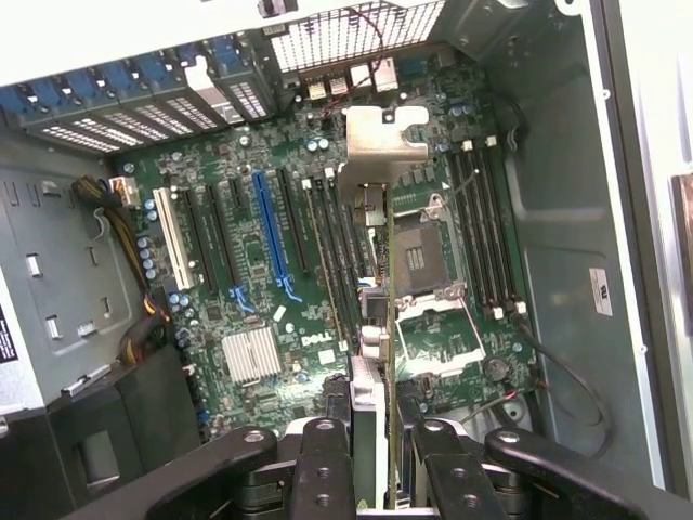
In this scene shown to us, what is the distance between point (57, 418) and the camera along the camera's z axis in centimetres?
23.2

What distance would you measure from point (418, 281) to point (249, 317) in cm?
15.0

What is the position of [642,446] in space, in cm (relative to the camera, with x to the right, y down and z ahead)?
(17.5, 10.7, 24.8)

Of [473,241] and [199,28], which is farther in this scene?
[473,241]

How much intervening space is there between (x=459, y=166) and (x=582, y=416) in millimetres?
220

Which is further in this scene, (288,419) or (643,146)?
(288,419)

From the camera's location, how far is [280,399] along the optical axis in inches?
14.94

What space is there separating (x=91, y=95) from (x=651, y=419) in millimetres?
368

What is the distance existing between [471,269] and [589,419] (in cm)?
14.4

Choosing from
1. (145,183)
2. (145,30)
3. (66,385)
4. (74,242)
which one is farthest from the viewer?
(145,183)

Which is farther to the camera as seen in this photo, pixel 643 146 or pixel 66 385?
pixel 66 385

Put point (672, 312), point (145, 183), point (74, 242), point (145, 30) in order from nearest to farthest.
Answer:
point (145, 30), point (672, 312), point (74, 242), point (145, 183)

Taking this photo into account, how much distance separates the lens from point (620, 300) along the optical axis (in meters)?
0.25

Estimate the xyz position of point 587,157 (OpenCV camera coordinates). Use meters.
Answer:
(0.139, -0.062, 0.242)

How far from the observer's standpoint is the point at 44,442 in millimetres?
229

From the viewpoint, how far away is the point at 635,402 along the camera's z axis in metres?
0.24

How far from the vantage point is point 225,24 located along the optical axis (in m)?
0.21

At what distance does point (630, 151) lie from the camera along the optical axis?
0.22m

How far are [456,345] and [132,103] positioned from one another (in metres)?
0.31

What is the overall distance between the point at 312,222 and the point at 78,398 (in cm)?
20.7

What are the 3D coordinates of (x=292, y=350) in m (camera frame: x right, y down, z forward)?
(-0.046, 0.075, 0.376)

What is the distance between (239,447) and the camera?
9.6 centimetres

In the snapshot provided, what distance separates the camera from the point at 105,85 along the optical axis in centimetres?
24.1
